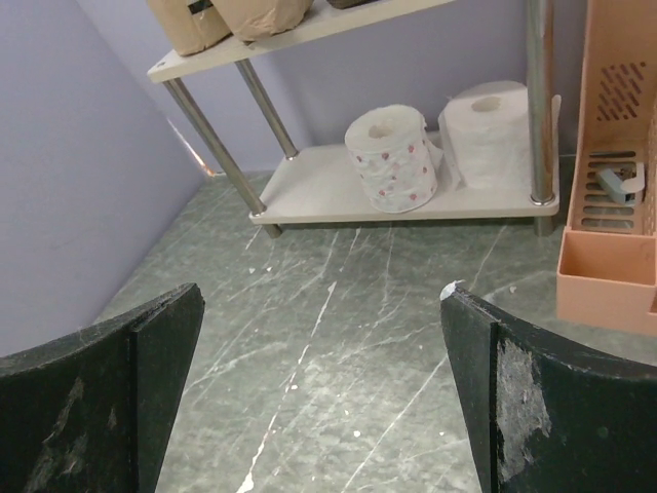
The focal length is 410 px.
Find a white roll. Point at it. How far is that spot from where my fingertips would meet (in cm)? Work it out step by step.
Where the fingertips would meet: pixel (327, 289), depth ≈ 14.9 cm
White roll: pixel (485, 122), depth ≈ 50.4 cm
Ahead = object depth − fingertip depth = 50.4 − 14.9 = 35.5 cm
Right of the fingertips ≈ 19.0 cm
Down from the fingertips ≈ -16.8 cm
Straight-line distance = √(ahead² + right² + down²) = √(35.5² + 19.0² + (-16.8)²) = 43.6 cm
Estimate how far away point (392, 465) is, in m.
0.434
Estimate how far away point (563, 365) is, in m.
0.075
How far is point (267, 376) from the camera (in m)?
0.571
